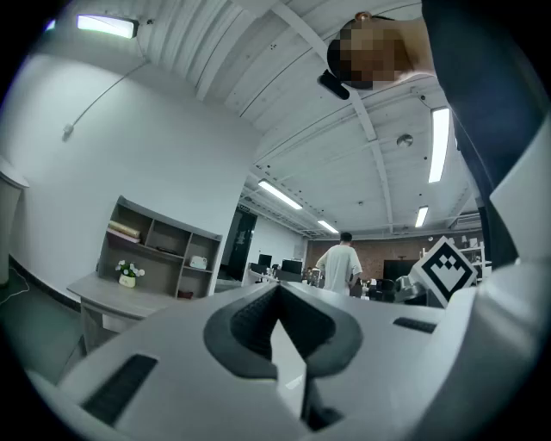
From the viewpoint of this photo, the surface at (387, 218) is 3.06 m away.
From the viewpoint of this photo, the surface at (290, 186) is 2.76 m away.
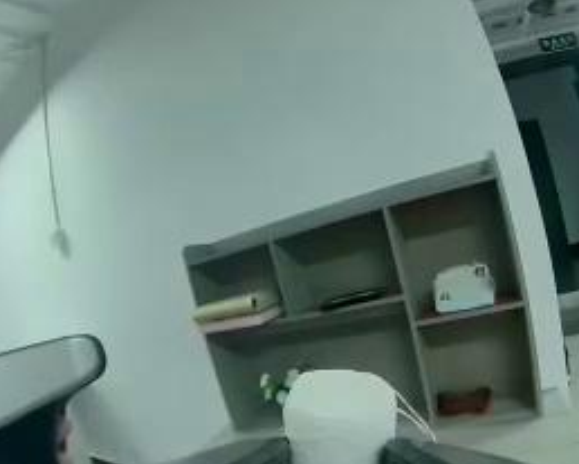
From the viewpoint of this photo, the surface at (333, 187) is 0.88 m away.
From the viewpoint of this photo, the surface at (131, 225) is 1.28 m away.
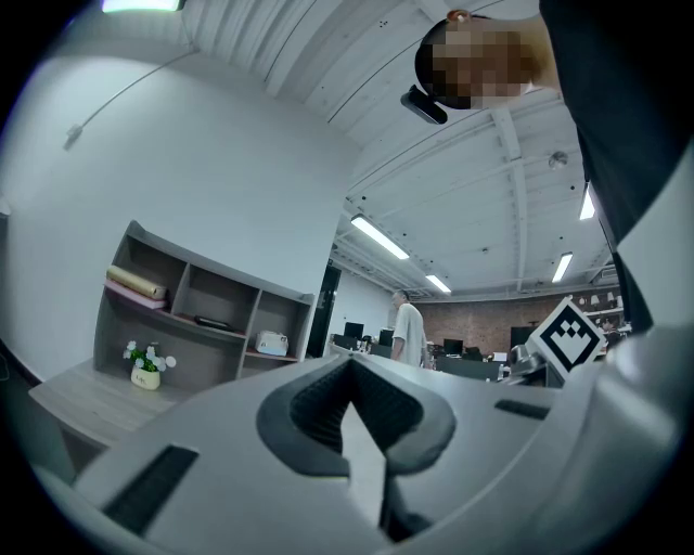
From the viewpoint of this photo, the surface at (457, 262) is 2.95 m away.
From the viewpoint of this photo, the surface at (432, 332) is 4.29 m away.
